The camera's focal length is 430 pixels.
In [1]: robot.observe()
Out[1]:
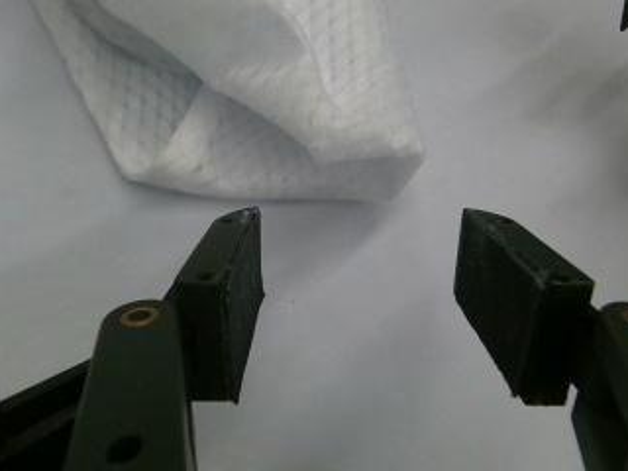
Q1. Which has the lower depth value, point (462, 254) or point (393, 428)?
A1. point (462, 254)

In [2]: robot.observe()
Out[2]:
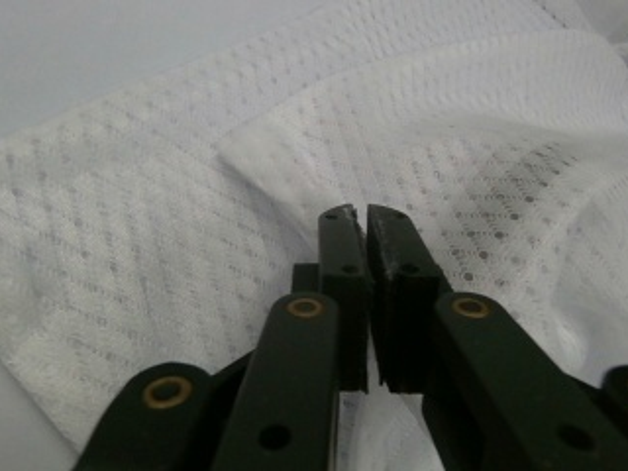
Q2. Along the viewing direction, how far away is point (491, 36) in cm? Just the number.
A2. 19.5

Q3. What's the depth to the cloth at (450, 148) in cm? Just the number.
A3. 15.9

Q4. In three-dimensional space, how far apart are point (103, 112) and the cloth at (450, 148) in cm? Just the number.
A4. 11.7

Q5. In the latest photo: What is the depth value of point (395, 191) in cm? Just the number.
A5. 14.1

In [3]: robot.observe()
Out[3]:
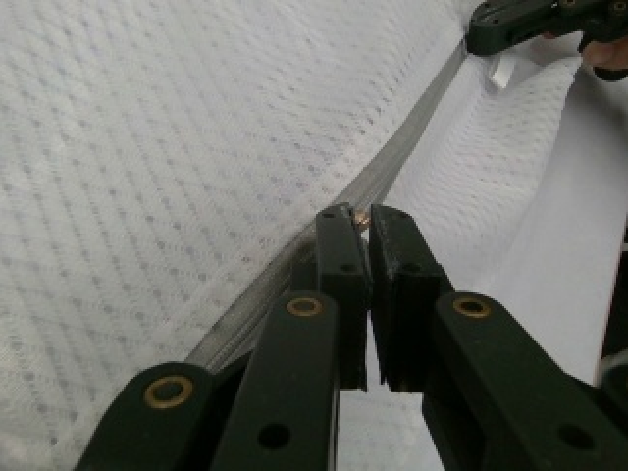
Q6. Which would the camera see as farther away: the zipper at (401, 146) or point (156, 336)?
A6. zipper at (401, 146)

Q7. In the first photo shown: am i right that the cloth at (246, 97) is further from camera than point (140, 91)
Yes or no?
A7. No.

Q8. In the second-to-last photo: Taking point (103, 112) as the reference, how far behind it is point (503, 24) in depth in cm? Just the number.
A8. 9.0

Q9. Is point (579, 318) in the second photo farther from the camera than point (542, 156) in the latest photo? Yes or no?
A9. No.

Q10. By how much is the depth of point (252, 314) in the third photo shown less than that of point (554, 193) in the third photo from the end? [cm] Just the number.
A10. 8.8

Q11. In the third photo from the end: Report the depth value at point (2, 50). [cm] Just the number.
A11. 14.6

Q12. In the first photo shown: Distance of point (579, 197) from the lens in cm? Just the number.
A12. 21.6

